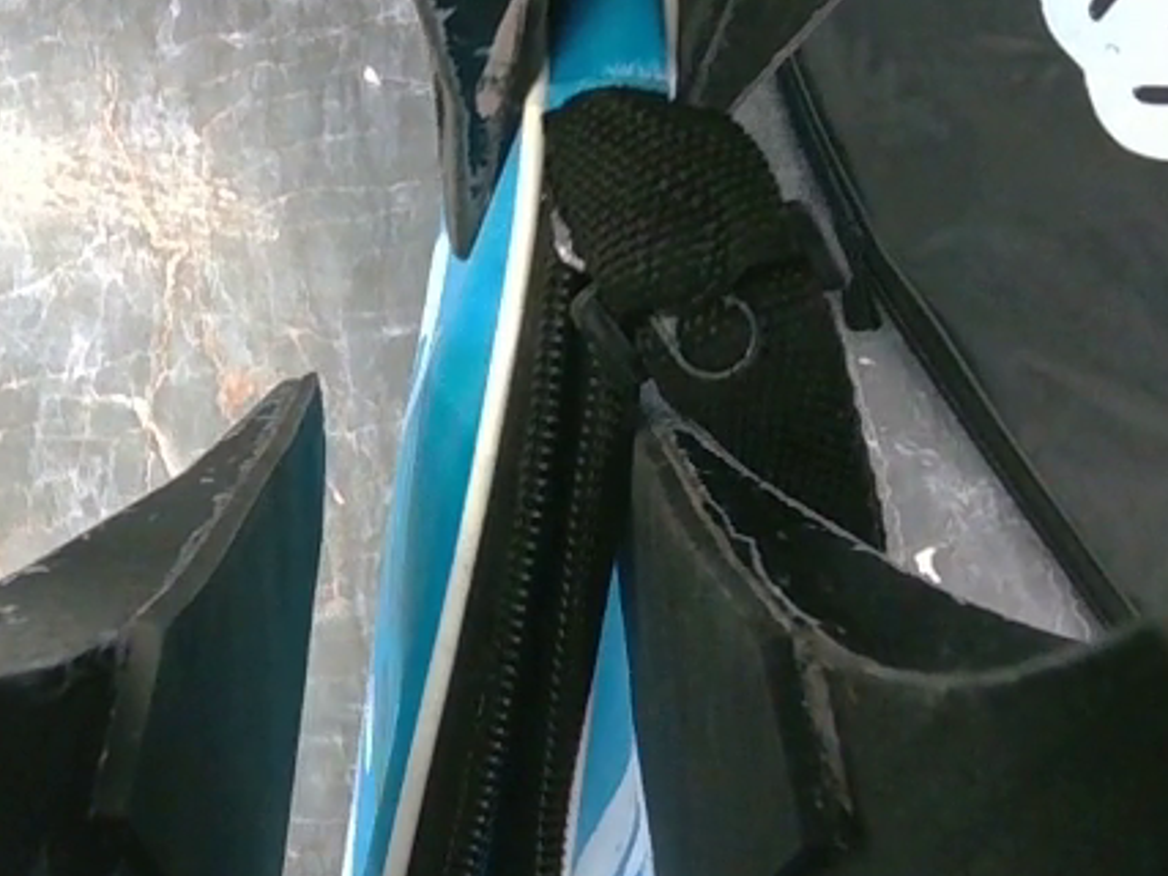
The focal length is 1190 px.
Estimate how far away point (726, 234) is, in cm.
11.4
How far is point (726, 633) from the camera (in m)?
0.08
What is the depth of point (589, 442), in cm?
11.9
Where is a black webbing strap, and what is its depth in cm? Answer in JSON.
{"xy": [712, 280], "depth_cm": 11.4}
